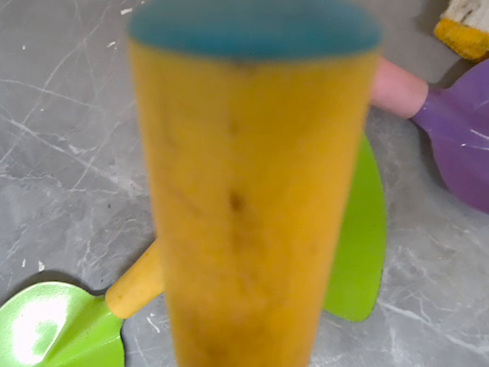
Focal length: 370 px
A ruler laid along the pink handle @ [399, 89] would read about 2.4 centimetres.
